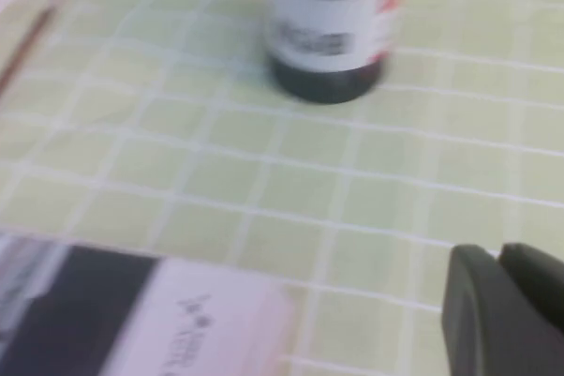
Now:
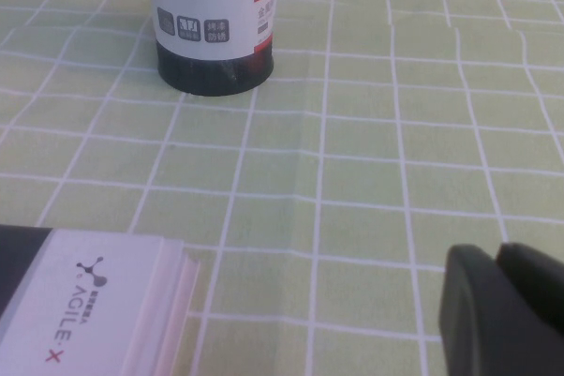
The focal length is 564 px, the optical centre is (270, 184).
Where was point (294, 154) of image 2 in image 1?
[397, 182]
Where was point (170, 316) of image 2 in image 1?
[265, 360]
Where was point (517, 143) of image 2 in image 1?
out of view
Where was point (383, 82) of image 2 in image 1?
[503, 95]
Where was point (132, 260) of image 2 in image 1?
[233, 299]
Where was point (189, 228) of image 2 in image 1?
[287, 260]
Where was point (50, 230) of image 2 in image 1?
[160, 257]
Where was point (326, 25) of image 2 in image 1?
[446, 17]
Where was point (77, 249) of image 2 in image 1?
[182, 285]
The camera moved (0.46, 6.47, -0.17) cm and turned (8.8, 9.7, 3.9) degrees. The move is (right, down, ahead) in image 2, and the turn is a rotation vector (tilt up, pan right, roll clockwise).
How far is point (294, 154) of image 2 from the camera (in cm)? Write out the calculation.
Same point in image 1: (397, 182)
Lens distortion: small
With the camera's turn undone = (397, 182) rotated by (-8.8, -9.7, -3.9) degrees = (303, 263)
Shift in y = 263 - 154 = 109 px
Pixels from centre = 263 - 184 = 79 px
Depth = (focal length * move down - pixels from centre * move ahead) / shift = (564 * 6.47 - 79 * (-0.17)) / 109 = (3649.08 - (-13.43)) / 109 = 3662.51 / 109 = 33.6 cm
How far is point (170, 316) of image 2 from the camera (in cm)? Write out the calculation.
Same point in image 1: (265, 360)
Lens distortion: small
With the camera's turn undone = (265, 360) rotated by (-8.8, -9.7, -3.9) degrees = (181, 468)
Shift in y = 468 - 316 = 152 px
Pixels from centre = 468 - 184 = 284 px
Depth = (focal length * move down - pixels from centre * move ahead) / shift = (564 * 6.47 - 284 * (-0.17)) / 152 = (3649.08 - (-48.28)) / 152 = 3697.36 / 152 = 24.3 cm
